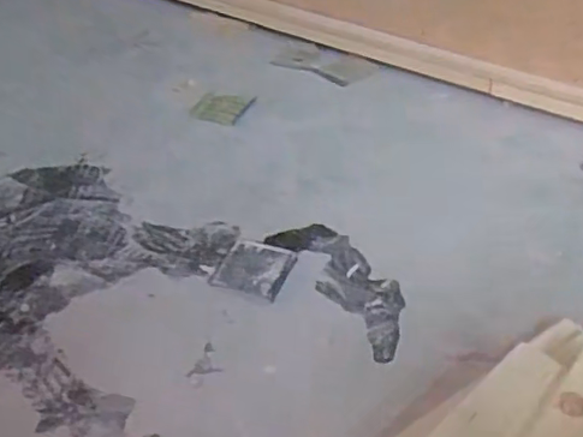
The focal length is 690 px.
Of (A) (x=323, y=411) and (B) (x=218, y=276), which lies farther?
(B) (x=218, y=276)

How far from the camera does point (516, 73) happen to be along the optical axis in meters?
1.435

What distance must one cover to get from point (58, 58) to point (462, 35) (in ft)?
3.419

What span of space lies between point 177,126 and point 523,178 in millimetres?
718

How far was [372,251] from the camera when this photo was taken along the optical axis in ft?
3.912

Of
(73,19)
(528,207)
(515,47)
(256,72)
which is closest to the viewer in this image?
(528,207)

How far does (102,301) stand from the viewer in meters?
1.105

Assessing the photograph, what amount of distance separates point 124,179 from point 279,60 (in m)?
0.532

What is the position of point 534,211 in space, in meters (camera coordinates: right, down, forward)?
(0.426, -0.012, 1.229)

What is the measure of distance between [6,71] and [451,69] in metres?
1.132

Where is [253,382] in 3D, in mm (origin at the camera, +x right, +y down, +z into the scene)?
(-56, 239, 1000)

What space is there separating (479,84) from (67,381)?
3.307 feet

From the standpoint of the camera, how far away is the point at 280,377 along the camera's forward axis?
3.319 feet

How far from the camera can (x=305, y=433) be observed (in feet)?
3.129

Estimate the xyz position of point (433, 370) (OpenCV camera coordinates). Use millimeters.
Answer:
(207, 222, 1016)

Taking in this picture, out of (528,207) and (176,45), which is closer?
(528,207)

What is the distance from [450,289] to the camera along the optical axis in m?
1.112

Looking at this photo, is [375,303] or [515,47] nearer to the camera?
[375,303]

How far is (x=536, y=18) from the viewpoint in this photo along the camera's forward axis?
1367 millimetres

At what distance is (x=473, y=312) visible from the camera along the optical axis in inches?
42.28

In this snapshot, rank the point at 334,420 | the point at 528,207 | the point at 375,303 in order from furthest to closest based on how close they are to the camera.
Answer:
the point at 528,207 > the point at 375,303 > the point at 334,420

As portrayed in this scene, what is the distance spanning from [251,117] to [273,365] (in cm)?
66.5

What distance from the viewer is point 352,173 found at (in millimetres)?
1336
